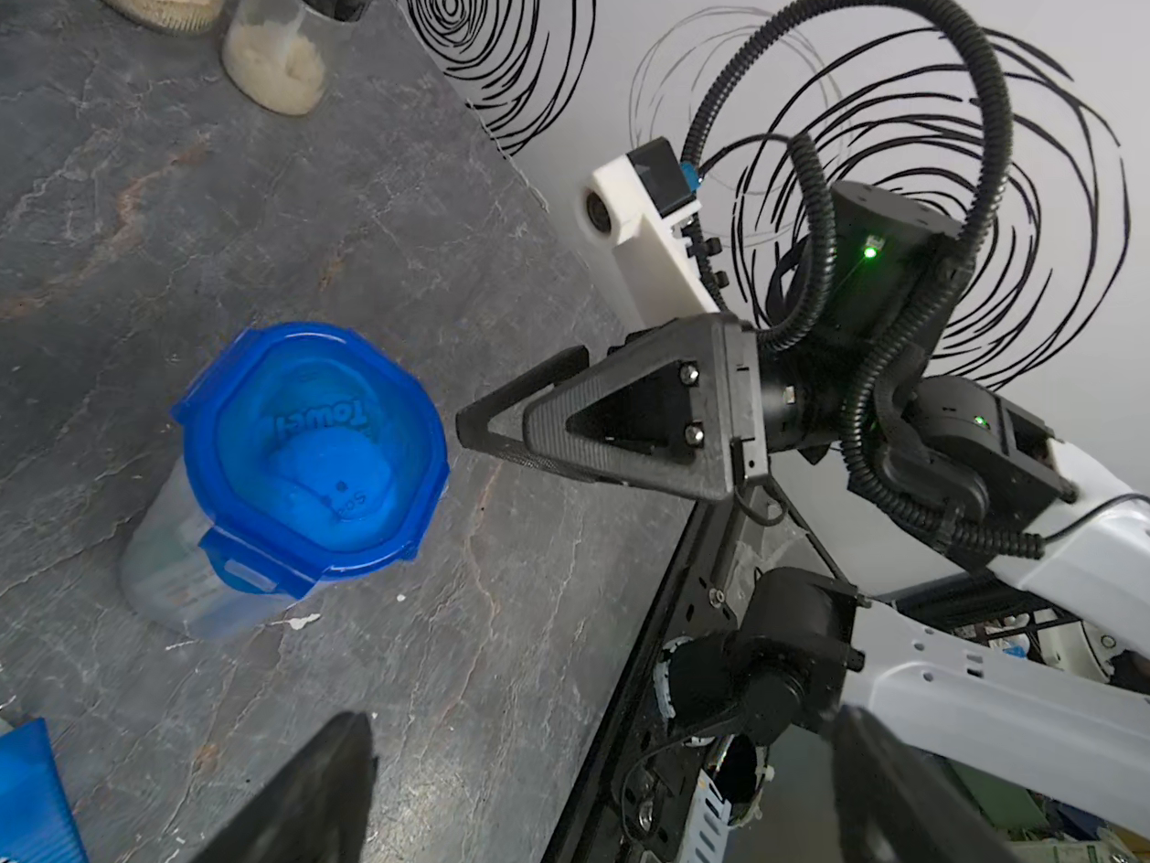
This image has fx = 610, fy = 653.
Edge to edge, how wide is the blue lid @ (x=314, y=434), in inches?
3.3 inches

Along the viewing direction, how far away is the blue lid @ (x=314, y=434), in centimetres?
20.4 centimetres

